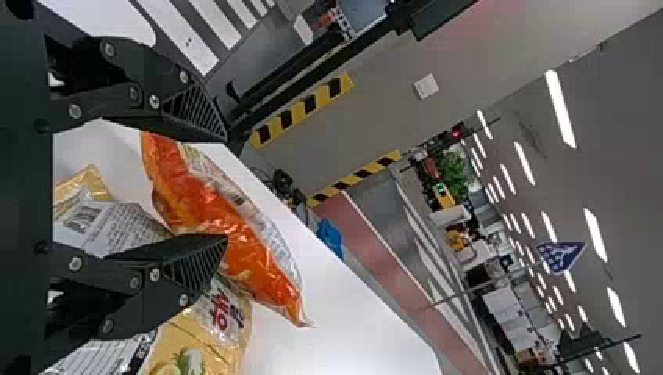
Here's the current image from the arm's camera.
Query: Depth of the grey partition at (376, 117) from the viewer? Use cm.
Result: Approximately 222.1cm.
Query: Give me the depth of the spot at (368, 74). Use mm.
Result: Roughly 2075mm.
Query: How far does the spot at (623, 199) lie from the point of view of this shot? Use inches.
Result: I'd say 159.4in.
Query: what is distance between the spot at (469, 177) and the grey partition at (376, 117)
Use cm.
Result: Estimated: 723.0cm.
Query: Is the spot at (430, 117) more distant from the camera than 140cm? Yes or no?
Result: Yes.
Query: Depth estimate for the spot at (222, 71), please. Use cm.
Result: Maybe 249.7cm.
